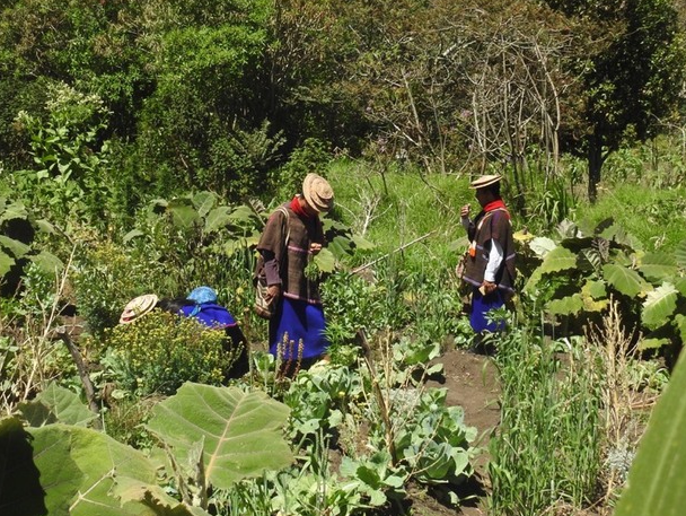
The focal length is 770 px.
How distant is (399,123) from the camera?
13.4 meters

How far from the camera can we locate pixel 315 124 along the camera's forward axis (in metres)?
15.0

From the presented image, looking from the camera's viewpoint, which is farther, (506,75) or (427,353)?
(506,75)

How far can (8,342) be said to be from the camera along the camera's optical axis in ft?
14.7

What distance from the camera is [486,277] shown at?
6.06 m

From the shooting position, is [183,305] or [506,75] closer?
[183,305]

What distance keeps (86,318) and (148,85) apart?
9899 mm

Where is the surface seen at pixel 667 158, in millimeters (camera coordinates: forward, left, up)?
(12926, -5276, 1633)

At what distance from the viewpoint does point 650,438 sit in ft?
0.93

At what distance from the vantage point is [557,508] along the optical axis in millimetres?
3786

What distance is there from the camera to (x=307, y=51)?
1458 centimetres

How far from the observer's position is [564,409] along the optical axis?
4.17m

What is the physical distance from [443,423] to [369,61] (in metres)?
10.9

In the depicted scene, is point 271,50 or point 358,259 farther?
point 271,50

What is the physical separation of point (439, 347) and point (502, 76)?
21.3 feet

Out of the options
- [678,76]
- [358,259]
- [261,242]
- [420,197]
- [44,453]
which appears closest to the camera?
[44,453]

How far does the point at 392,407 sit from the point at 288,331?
4.86ft

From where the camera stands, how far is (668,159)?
502 inches

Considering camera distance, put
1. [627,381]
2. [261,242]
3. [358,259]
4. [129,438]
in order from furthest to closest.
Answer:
[358,259] → [261,242] → [627,381] → [129,438]

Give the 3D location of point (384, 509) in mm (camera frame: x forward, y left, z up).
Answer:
(3870, -196, -1226)

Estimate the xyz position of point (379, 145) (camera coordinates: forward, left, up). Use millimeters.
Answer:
(13404, -634, 1965)

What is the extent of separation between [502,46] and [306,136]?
522 centimetres

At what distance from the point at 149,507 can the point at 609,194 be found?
34.2 feet
